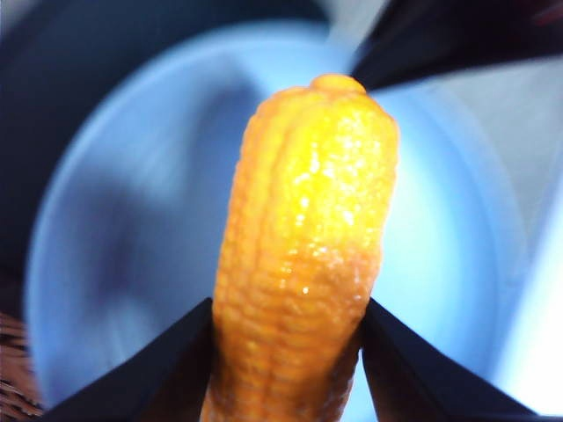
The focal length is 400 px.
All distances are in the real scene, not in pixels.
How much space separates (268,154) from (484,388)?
0.067 metres

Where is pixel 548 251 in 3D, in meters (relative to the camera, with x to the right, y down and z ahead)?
(0.206, 0.031, 0.318)

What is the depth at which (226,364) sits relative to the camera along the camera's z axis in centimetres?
10.8

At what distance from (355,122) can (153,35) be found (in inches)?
8.38

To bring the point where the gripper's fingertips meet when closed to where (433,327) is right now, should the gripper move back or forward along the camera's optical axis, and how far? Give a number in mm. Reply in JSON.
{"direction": "forward", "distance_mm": 145}

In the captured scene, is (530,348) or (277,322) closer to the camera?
(277,322)

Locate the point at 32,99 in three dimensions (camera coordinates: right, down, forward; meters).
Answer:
(-0.150, -0.066, 0.236)

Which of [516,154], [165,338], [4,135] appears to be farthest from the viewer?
[516,154]

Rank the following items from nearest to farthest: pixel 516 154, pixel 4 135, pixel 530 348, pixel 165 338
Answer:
pixel 165 338
pixel 4 135
pixel 530 348
pixel 516 154

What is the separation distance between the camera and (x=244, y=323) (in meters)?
0.104

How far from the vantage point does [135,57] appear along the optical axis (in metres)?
0.253

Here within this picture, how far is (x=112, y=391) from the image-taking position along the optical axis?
0.074m

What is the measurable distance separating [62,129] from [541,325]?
0.359 metres

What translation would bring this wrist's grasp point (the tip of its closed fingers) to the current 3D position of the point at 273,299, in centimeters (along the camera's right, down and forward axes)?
(-0.5, -0.8, -2.3)

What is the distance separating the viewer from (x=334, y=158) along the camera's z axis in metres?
0.096

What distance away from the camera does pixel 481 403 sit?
0.225 ft

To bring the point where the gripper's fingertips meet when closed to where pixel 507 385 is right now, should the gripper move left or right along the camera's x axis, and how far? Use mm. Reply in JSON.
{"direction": "right", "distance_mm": 158}

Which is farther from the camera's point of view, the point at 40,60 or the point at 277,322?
the point at 40,60

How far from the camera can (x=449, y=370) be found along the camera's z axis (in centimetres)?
7.9

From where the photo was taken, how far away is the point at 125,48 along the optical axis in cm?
25.3

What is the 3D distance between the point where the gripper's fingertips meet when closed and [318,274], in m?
0.028

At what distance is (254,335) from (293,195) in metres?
0.038

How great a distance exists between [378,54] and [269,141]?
86 mm

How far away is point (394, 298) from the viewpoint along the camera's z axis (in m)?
0.258

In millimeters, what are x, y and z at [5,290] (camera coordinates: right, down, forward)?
(-145, 41, 206)

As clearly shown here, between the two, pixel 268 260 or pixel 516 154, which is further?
pixel 516 154

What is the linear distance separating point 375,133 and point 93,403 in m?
0.082
